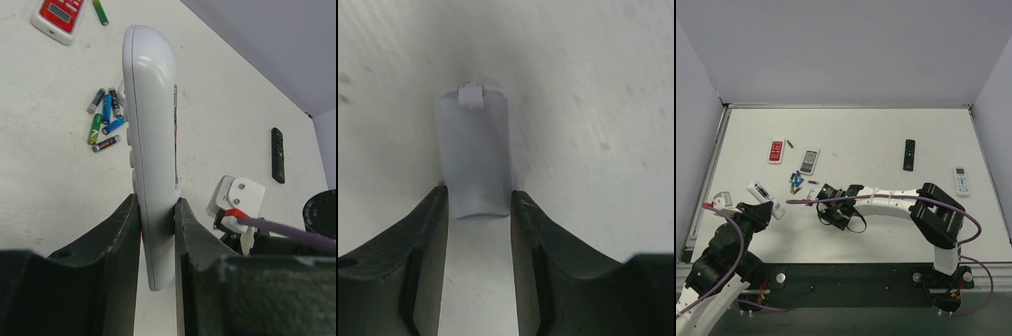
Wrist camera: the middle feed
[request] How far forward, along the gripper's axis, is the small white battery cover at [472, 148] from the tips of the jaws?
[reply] 0.8 centimetres
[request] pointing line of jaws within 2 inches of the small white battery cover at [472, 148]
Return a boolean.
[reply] true
